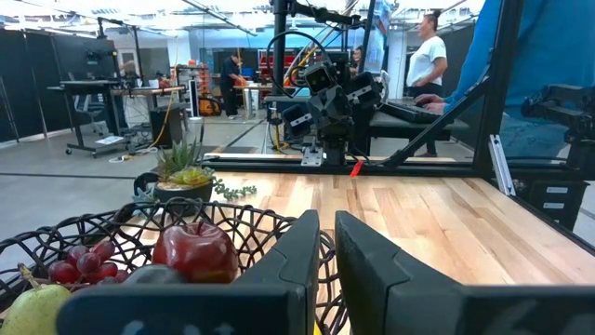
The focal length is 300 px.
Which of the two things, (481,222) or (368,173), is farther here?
(368,173)

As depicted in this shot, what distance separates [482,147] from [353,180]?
0.273 metres

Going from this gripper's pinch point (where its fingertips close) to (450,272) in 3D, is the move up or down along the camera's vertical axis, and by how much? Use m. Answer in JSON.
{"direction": "down", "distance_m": 0.093}

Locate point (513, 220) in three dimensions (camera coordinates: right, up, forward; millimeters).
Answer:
(302, -70, 421)

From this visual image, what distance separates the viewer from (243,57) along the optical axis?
13.129 ft

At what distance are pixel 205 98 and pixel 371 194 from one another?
3970 millimetres

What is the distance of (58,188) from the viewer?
7.686ft

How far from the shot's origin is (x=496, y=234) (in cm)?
39.0

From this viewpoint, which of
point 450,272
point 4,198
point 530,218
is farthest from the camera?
point 4,198

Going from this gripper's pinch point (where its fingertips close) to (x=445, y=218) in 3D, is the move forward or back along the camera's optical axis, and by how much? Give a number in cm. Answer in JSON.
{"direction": "forward", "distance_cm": 32.1}

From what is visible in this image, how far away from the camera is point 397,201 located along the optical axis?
18.90 inches

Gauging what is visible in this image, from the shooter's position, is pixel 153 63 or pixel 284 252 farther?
pixel 153 63

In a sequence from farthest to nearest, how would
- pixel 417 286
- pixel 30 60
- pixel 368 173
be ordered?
1. pixel 30 60
2. pixel 368 173
3. pixel 417 286

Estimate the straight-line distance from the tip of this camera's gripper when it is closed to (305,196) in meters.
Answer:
0.390

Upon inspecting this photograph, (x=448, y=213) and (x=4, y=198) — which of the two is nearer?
(x=448, y=213)

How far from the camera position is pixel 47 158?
2.956 meters

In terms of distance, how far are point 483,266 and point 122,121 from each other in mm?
4142

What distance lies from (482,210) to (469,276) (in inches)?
6.42

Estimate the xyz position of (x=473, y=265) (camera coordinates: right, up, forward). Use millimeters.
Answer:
(199, -109, 341)

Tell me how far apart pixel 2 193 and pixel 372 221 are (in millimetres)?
2979

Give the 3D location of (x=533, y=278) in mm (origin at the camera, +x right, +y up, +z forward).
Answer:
(248, -115, 316)

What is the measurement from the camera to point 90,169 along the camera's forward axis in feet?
8.811

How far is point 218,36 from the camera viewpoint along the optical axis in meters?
3.989

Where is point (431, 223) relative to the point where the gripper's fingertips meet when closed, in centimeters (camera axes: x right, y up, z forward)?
(17.4, -5.5, 30.9)

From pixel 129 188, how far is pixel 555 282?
2572 mm

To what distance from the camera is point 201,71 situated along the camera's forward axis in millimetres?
3984

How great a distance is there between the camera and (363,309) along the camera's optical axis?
7.2cm
